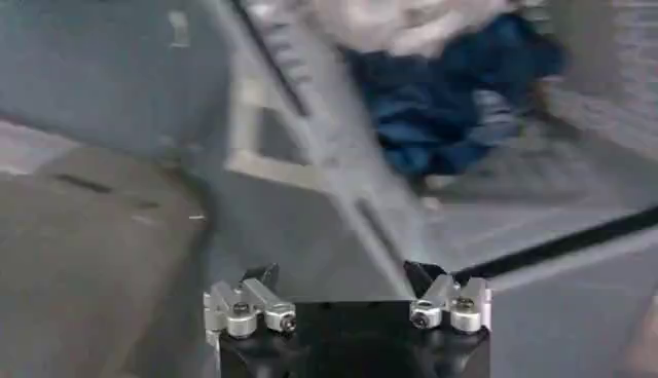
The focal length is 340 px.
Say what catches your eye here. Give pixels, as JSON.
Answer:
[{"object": "blue cloth", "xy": [452, 93]}]

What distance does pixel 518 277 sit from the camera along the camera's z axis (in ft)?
1.34
